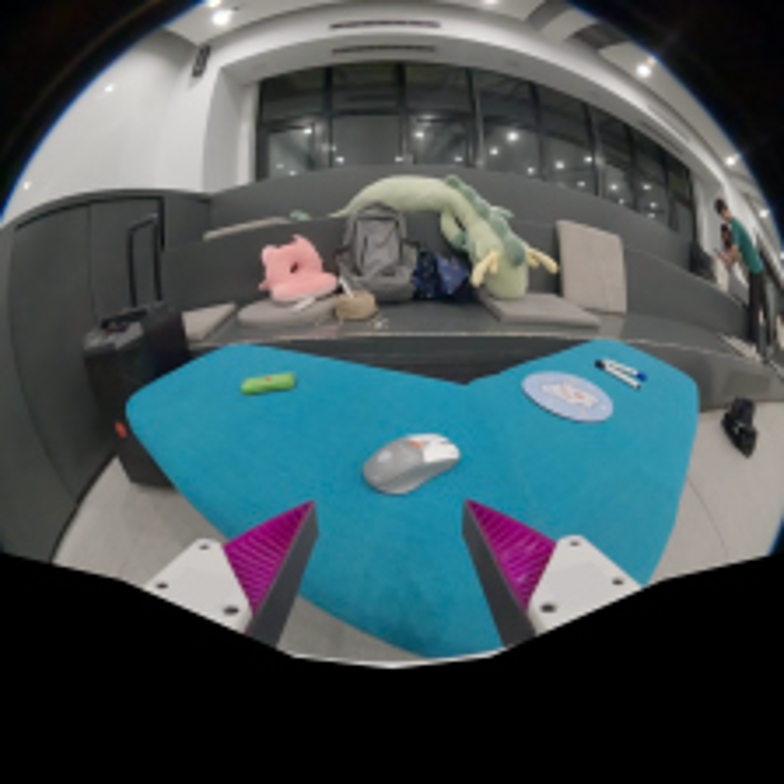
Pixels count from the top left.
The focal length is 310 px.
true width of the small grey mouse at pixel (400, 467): 5.6 centimetres
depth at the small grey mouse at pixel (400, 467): 35.5 centimetres
